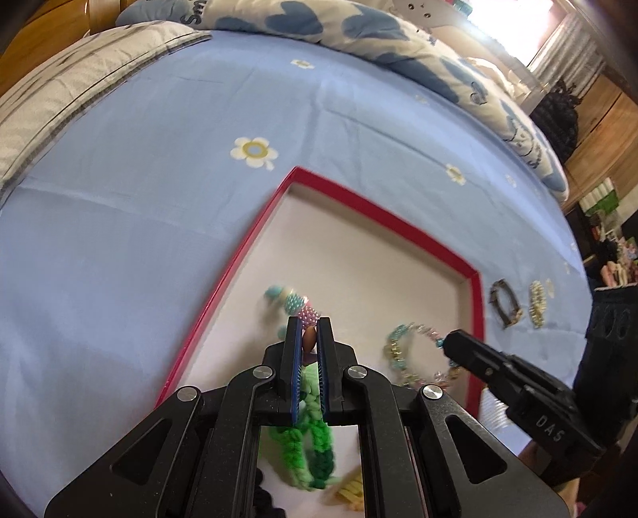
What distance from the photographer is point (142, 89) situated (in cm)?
22.4

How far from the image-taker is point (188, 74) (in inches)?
10.27

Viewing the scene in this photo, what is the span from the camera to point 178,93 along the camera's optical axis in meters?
0.233

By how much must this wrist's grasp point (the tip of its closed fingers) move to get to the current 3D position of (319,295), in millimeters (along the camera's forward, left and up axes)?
(42, -9, 12)

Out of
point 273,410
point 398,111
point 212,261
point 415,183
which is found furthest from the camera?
point 398,111

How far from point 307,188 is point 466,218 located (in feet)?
0.769

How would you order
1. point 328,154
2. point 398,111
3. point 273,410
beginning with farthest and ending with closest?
point 398,111 > point 328,154 > point 273,410

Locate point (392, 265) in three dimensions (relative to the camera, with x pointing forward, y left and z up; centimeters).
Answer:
(20.7, -7.4, -0.3)

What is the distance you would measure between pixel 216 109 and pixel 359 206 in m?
0.203

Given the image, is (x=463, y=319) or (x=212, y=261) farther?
(x=463, y=319)

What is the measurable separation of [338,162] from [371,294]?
146mm

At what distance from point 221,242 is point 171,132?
0.149 metres

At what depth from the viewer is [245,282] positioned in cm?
16.0

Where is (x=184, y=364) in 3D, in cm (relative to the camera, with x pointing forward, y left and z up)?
(10.9, 6.4, -5.3)

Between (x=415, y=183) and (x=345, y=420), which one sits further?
(x=415, y=183)

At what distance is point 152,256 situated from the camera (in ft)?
0.478

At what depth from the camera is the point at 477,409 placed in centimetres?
13.6

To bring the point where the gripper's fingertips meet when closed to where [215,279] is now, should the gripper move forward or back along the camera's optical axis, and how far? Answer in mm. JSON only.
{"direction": "forward", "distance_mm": 23}

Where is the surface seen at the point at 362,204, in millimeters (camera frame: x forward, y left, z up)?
(204, -47, 50)

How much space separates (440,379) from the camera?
0.547ft

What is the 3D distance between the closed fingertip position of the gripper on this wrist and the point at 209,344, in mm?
60

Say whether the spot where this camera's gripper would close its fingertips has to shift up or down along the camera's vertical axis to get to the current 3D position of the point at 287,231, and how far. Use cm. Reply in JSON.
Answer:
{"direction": "up", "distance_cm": 5.9}

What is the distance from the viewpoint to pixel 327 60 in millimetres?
415

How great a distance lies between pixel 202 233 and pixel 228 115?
0.534 feet

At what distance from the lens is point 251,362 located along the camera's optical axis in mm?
137

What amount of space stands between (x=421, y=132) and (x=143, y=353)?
48.8 cm
